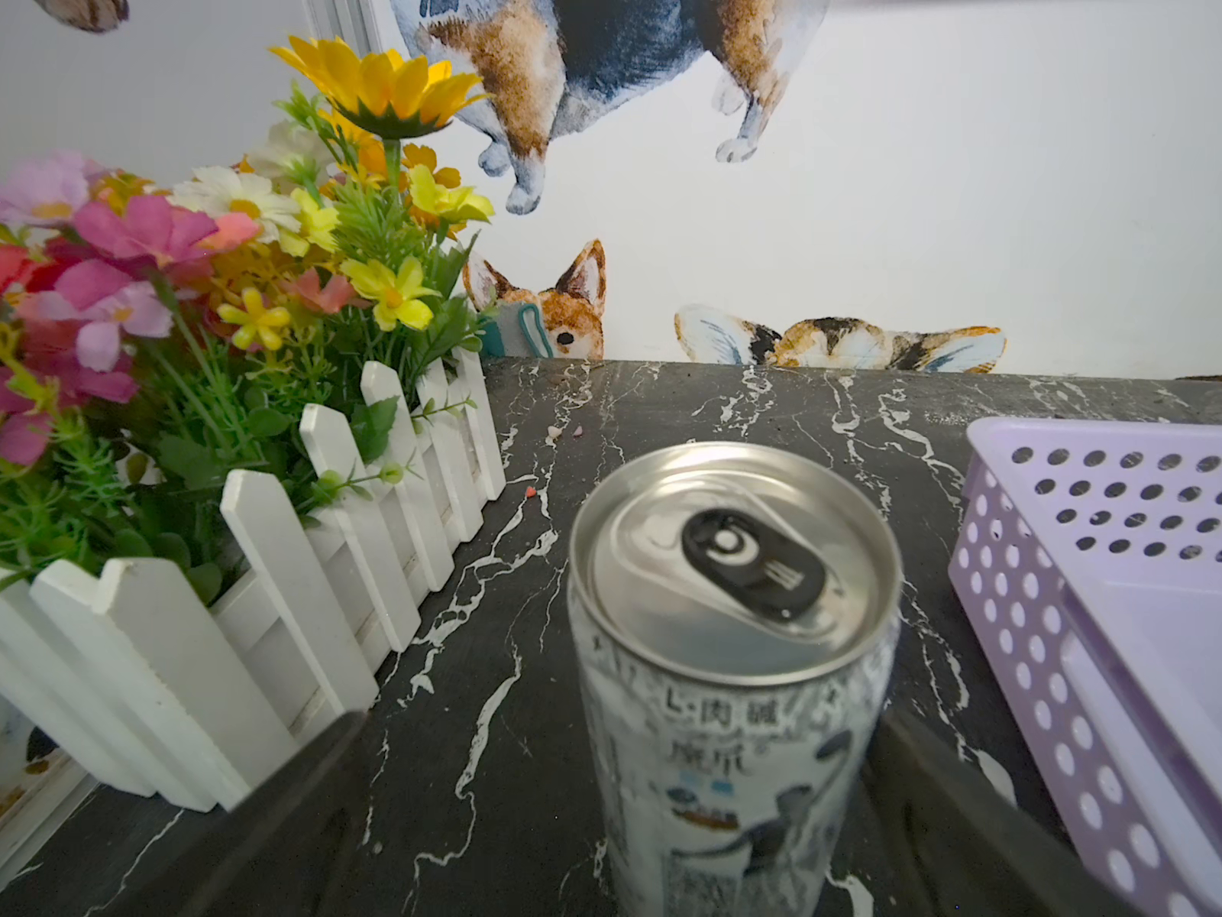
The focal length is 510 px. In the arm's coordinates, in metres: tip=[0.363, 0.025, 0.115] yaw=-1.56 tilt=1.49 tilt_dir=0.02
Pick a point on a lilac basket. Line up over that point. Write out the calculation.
Lilac basket: at (1165, 562)
Where the gripper would land: (628, 737)
Error right in the image ≈ 0.251 m
Error up in the image ≈ 0.125 m
Image right, in the arm's axes = (cos(yaw), sin(yaw)) = (cos(-1.56), sin(-1.56)) = (0.011, -1.000)
Image up, in the arm's axes = (-sin(yaw), cos(yaw)) = (1.000, 0.011)
Move = error right · image right + error up · image up = 0.251 · (0.011, -1.000) + 0.125 · (1.000, 0.011) = (0.128, -0.250) m
Goal = tip + move = (0.363, 0.025) + (0.128, -0.250) = (0.491, -0.225) m
Distance to move = √(0.128² + (-0.250)²) = 0.281 m
Lined up before the move (within 0.02 m)? 0.281 ≥ 0.02, so no
